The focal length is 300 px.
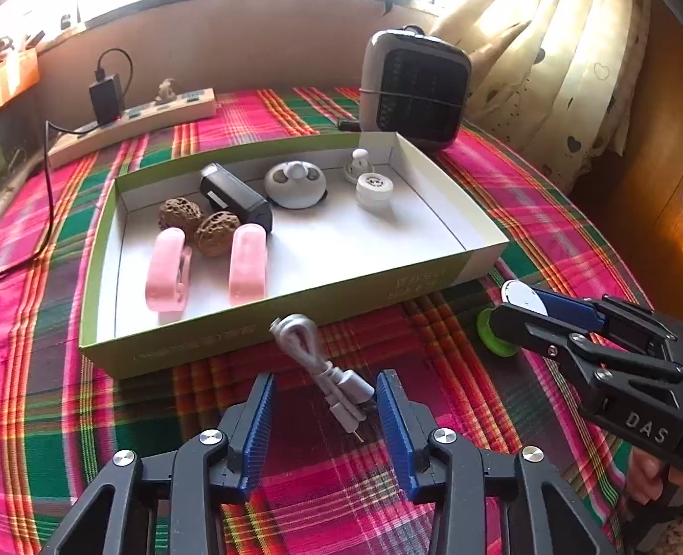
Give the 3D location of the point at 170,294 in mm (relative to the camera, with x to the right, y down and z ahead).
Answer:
(-84, 7, 131)

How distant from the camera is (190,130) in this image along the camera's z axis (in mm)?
300

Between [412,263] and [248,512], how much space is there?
0.134 meters

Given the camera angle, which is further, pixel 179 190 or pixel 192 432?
pixel 179 190

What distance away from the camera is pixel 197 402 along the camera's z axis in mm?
118

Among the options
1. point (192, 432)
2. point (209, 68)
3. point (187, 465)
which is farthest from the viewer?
point (209, 68)

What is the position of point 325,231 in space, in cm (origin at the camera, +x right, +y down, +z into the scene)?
(-1.0, -3.1, 20.0)

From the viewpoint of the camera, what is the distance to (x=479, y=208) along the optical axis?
0.608 ft

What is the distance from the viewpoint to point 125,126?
27.8 cm

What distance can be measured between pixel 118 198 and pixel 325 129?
236mm

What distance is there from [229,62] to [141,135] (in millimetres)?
244

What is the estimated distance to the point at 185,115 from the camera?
1.021ft

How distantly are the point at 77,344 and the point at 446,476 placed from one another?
0.191m

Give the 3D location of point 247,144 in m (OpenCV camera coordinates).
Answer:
(-0.070, -0.103, 0.206)

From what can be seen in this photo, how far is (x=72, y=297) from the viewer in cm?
14.0

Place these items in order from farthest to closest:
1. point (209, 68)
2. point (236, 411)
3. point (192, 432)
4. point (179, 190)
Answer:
point (209, 68) → point (179, 190) → point (192, 432) → point (236, 411)

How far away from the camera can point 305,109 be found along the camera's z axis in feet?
1.212

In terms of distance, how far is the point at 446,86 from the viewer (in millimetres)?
253

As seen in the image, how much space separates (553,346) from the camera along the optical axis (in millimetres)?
105

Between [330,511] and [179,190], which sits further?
[179,190]

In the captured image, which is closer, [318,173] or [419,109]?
[318,173]

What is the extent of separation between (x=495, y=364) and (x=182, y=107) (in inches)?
16.64

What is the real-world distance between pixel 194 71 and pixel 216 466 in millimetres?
588
